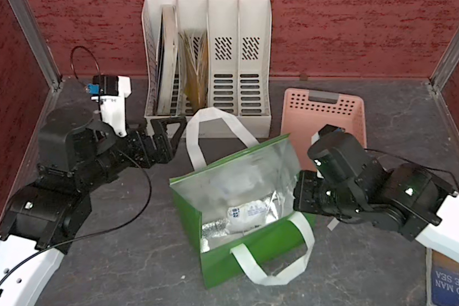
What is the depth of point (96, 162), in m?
0.55
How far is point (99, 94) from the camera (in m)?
0.57
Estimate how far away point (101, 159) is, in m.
0.56
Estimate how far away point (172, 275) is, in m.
0.86
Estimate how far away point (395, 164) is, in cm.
105.3
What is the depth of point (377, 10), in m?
1.08
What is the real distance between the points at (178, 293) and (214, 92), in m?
0.57
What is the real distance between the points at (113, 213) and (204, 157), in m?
0.33
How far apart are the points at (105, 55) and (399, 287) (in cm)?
97.9
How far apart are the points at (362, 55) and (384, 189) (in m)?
0.78
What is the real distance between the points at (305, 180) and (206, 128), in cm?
22.9
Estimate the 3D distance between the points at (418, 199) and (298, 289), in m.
0.46
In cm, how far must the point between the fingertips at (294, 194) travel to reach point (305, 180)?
10.8
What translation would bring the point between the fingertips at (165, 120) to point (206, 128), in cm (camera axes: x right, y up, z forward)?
6.6, -1.6, 9.2
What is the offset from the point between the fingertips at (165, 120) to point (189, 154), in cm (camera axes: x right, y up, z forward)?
3.3, -6.6, 8.7
